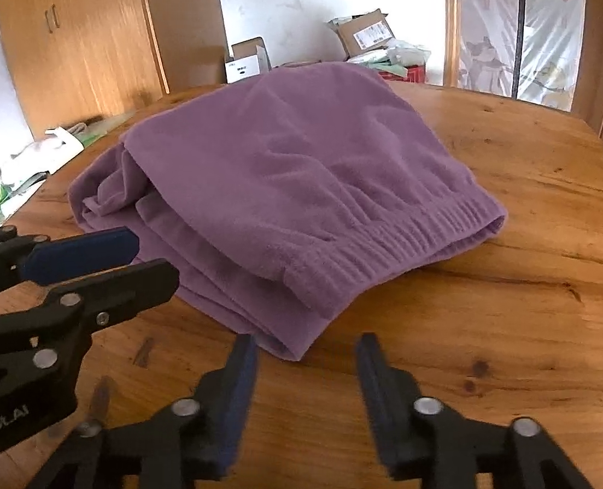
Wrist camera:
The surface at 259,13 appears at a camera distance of 1.219 m.
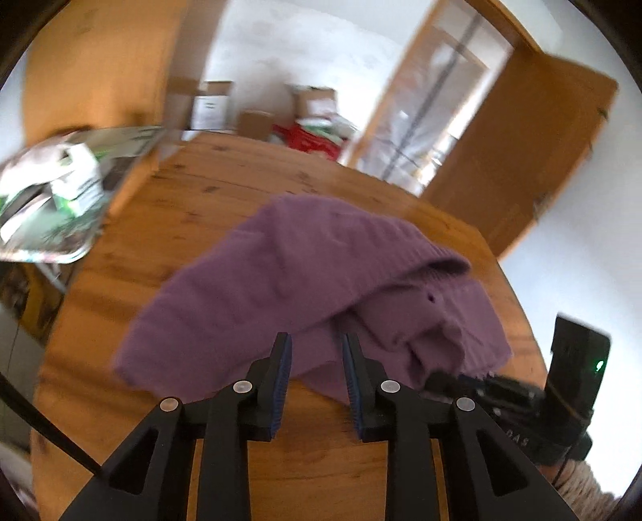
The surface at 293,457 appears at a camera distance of 0.143 m.
